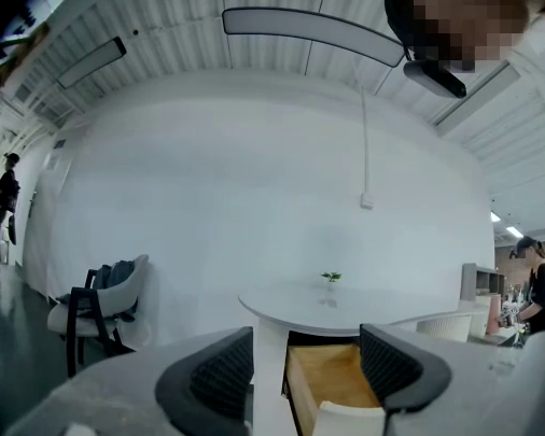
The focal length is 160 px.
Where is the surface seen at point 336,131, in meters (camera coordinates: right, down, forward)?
(0.455, -0.666, 1.115)

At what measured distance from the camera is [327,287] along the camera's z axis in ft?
2.58

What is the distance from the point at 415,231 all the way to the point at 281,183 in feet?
3.31

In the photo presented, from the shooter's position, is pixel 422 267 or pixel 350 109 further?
pixel 350 109

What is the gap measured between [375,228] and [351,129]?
0.80 m

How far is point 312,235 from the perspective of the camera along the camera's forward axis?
0.91 meters

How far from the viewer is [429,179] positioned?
1010 mm

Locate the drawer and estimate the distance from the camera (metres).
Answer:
(331,391), 0.261 metres

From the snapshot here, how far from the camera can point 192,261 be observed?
90.6cm

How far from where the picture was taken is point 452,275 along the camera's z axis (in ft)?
2.58

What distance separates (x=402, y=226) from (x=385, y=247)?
22.2 centimetres

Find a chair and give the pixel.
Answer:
(100, 310)

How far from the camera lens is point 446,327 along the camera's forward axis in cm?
38.4

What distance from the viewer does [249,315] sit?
81.0 centimetres

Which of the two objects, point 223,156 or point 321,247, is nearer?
point 321,247

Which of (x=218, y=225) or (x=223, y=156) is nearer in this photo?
(x=218, y=225)

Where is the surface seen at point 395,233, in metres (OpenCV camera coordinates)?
(0.823, 0.081, 0.898)

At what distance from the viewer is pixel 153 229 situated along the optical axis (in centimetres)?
96.5

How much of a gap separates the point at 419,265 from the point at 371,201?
23.55 inches

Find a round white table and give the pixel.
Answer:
[326, 303]
